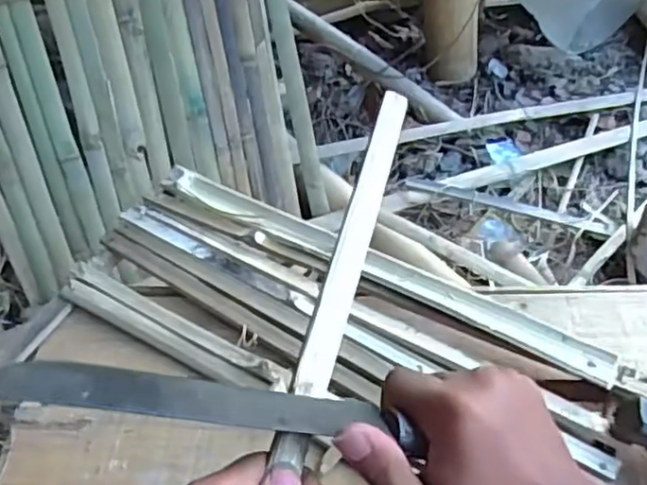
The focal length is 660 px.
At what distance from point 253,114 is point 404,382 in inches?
27.03

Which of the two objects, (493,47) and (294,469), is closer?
(294,469)

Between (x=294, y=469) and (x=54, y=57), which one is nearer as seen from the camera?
(x=294, y=469)

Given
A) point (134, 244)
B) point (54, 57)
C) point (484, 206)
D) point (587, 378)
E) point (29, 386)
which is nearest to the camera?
point (29, 386)

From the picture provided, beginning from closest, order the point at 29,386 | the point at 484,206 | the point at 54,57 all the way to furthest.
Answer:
the point at 29,386 < the point at 54,57 < the point at 484,206

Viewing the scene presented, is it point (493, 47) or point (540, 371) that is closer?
point (540, 371)

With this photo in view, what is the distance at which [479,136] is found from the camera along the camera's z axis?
116.3 cm

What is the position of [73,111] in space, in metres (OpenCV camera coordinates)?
(-0.351, -0.185, 0.912)

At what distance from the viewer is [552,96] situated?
1.217 metres

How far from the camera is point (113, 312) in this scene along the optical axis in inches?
24.96

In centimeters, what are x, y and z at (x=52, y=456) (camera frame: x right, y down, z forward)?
(-22.3, 17.5, 54.5)

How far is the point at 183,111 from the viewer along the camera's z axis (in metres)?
0.935

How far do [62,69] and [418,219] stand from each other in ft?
1.942

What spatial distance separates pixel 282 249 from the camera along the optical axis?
653 mm

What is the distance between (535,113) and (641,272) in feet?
1.173

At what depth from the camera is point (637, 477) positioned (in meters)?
0.487

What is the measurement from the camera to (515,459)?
0.314 m

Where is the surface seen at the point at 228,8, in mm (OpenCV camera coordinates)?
(-132, -327, 900)

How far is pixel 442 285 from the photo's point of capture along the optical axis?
1.939 feet

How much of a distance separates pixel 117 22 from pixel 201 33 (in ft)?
0.374

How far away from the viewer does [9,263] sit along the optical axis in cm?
96.9

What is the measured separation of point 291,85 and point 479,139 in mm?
386

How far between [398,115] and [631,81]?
95.7cm
